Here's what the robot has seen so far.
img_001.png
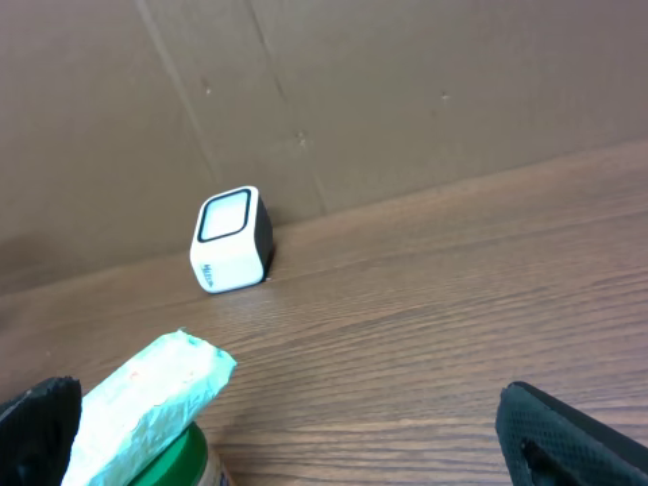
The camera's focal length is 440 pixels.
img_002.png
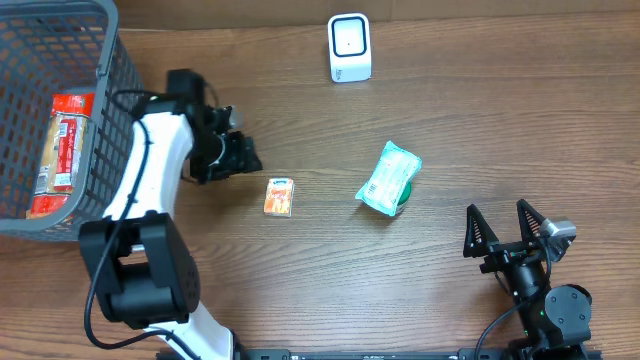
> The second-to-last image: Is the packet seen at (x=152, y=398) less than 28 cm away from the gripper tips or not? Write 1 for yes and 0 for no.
1
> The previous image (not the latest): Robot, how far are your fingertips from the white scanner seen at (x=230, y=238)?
44 cm
